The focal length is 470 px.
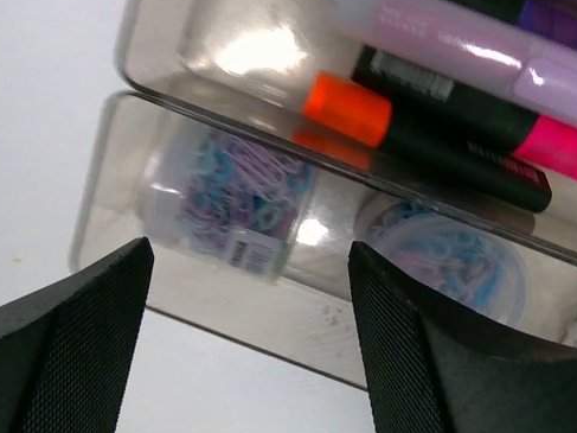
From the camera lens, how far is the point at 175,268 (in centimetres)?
23.7

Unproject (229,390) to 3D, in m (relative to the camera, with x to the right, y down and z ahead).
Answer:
(-0.033, 0.098, 0.263)

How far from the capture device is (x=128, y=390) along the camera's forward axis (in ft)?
0.883

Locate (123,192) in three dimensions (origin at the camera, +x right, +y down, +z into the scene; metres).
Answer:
(-0.081, -0.012, 0.224)

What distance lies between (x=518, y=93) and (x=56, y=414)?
0.169 metres

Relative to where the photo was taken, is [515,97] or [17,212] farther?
[17,212]

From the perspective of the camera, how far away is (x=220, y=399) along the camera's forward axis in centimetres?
26.6

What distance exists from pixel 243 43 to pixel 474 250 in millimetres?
124

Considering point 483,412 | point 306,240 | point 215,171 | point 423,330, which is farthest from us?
point 306,240

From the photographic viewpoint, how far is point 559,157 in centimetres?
18.4

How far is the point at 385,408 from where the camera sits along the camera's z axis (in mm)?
108

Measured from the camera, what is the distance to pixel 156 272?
239 millimetres

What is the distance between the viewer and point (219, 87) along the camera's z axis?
0.655ft

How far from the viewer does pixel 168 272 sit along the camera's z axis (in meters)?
0.238

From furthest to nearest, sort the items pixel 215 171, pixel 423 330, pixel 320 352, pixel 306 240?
pixel 320 352, pixel 306 240, pixel 215 171, pixel 423 330

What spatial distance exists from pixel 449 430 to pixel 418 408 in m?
0.014

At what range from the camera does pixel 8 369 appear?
0.230 feet

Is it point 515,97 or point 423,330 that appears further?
point 515,97

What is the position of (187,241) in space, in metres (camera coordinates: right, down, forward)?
(-0.037, 0.009, 0.168)

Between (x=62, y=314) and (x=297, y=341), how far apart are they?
17.3 cm

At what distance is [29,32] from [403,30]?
16.3cm

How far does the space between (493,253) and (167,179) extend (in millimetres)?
119

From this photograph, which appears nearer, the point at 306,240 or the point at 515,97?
the point at 515,97
